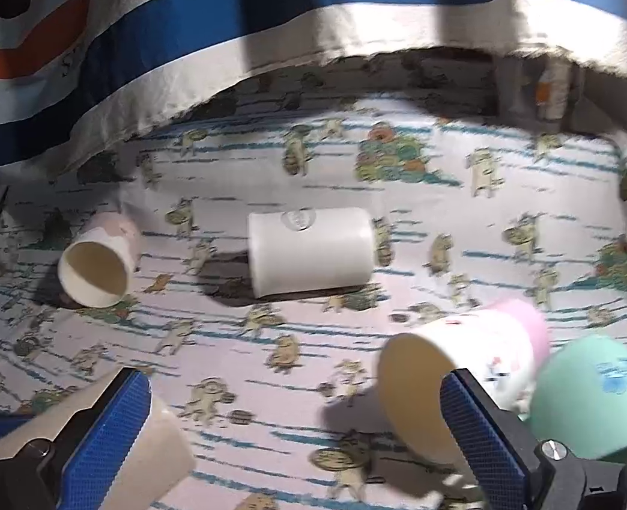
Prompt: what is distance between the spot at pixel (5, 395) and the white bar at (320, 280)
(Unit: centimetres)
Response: This photo doesn't show any white bar.

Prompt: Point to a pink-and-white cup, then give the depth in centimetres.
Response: (484, 344), 17.2 cm

